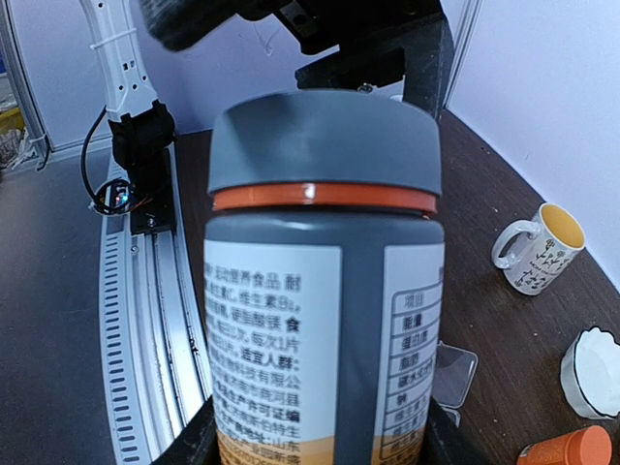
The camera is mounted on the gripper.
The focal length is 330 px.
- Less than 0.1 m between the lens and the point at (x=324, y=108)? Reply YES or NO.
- YES
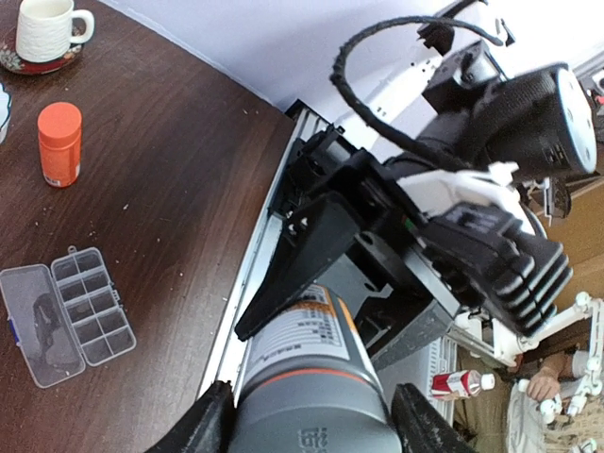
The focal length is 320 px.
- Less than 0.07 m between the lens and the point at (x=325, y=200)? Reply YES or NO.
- NO
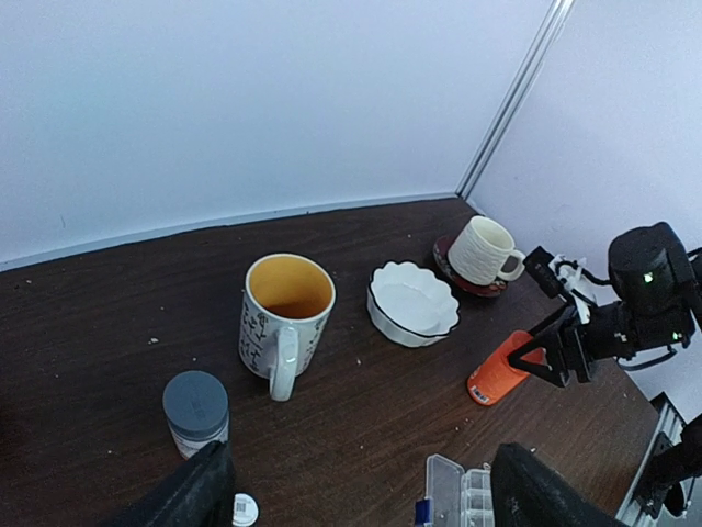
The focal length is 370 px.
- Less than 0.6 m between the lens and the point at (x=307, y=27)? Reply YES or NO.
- YES
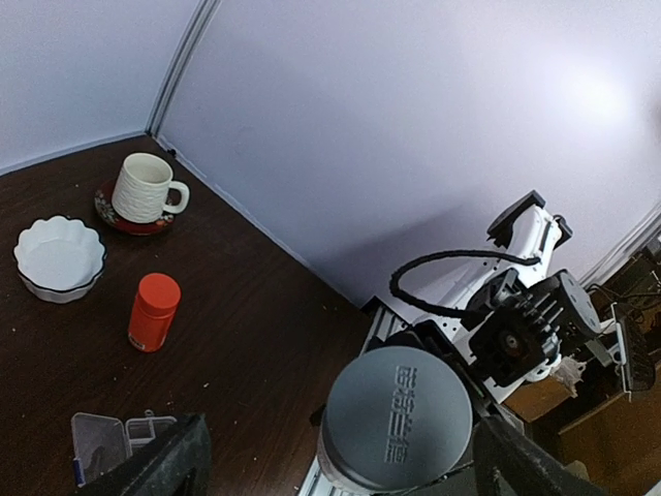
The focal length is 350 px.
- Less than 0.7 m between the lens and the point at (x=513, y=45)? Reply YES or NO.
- YES
